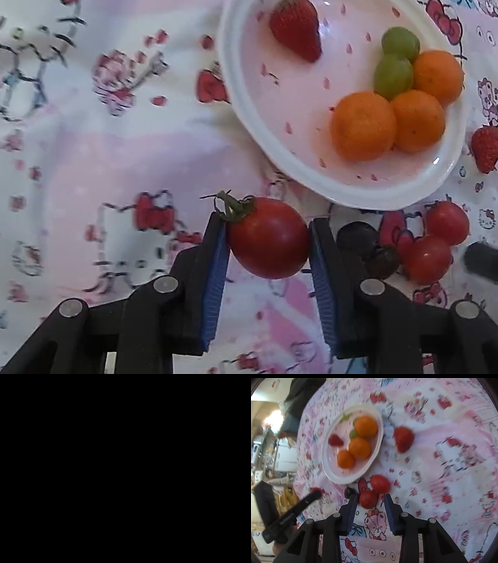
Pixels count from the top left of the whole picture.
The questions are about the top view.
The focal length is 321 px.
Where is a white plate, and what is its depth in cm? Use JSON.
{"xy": [238, 81], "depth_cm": 17.6}
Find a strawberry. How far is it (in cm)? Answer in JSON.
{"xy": [488, 146], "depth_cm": 21.5}
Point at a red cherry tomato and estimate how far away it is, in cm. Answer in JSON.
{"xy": [269, 243], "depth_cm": 10.7}
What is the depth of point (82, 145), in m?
0.15
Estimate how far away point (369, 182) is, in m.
0.20
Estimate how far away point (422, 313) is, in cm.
6.9
